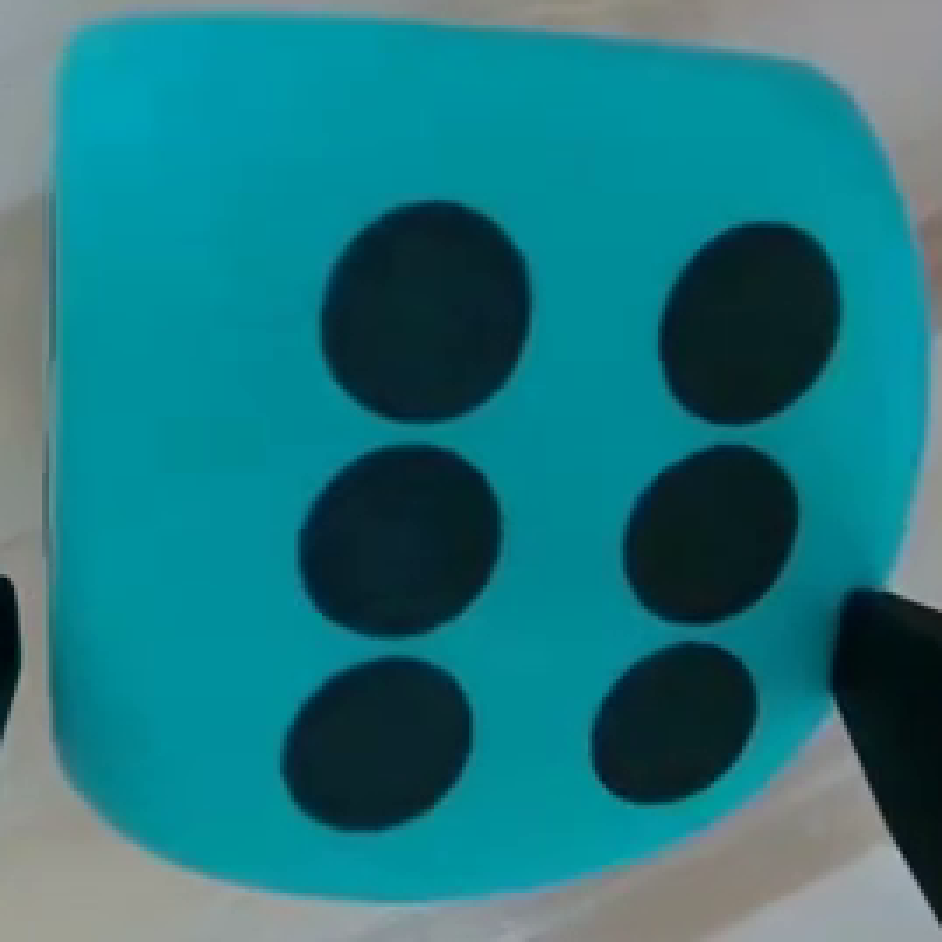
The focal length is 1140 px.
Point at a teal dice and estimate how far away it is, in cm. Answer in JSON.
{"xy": [499, 320], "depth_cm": 9.1}
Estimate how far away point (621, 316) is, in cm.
9.3
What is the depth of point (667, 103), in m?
0.090
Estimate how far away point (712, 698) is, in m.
0.106
